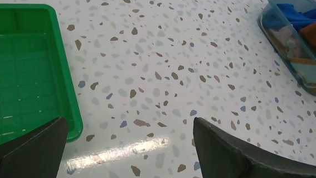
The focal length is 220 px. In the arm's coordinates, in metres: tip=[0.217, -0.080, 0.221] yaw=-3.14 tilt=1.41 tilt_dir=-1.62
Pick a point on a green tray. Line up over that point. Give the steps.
Green tray: pixel (68, 84)
Spot straight below the gripper: (91, 174)
Gap right in the picture ≈ -0.054 m
Gap up in the picture ≈ 0.110 m
Picture right, in the arm's axes = (cos(yaw), sin(yaw)) = (cos(-3.14), sin(-3.14)) = (-1.000, -0.002)
Picture up, in the arm's axes = (-sin(yaw), cos(yaw)) = (0.002, -1.000)
Move = gap right × picture right + gap up × picture up = -0.054 × (-1.000, -0.002) + 0.110 × (0.002, -1.000) = (0.054, -0.110) m
New position = tip + move = (0.217, -0.080) + (0.054, -0.110) = (0.271, -0.190) m
Length of the move = √(0.054² + (-0.110)²) = 0.123 m
Lined up already (within 0.02 m)? 0.123 ≥ 0.02, so no
